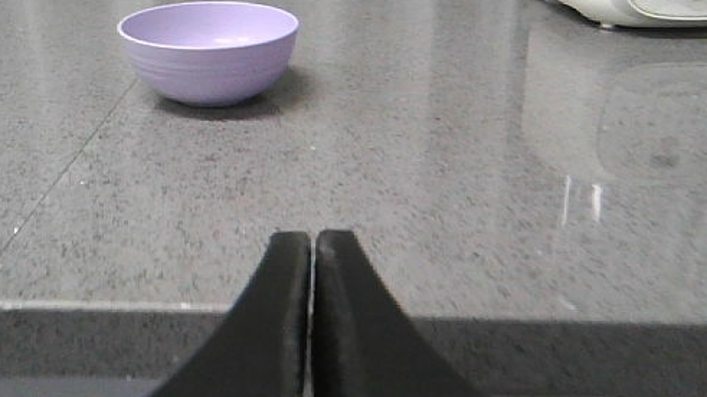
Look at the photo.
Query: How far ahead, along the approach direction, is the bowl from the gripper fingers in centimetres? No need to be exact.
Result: 35
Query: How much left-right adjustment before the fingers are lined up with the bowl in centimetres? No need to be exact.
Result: left 7
